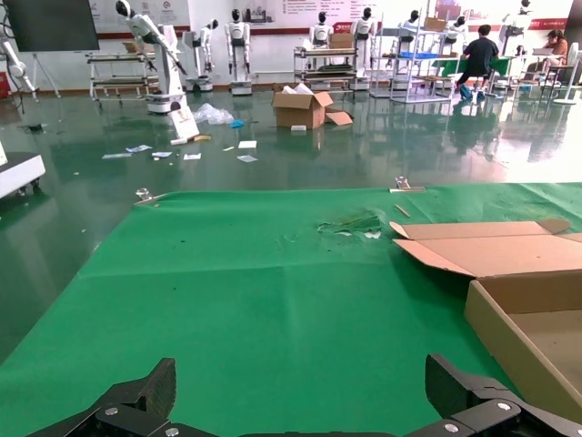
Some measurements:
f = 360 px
(1) How far into the scene is the surface at (43, 296), counting from the camera? [metres]
Solution: 1.58 m
(2) Give the 3D distance separating the surface at (43, 296) and the surface at (356, 103). [metres]
Solution: 4.45 m
(3) Measure the surface at (333, 356) to the surface at (448, 92), straight line. [metres]
Solution: 5.50 m
(4) what is distance of the surface at (356, 103) to the camera
[metres]
Solution: 5.01 m
(5) Which one is deeper in the image, the surface at (333, 356) or the surface at (69, 120)?
Solution: the surface at (69, 120)
(6) is the surface at (174, 73) nearer to camera compared to the surface at (403, 156)
Reply YES or NO.
Solution: NO
(7) Depth to the surface at (448, 92), please. [metres]
Solution: 5.03 m
(8) Tell me the distance between the surface at (403, 156) and the surface at (69, 120). [metres]
Solution: 4.03 m
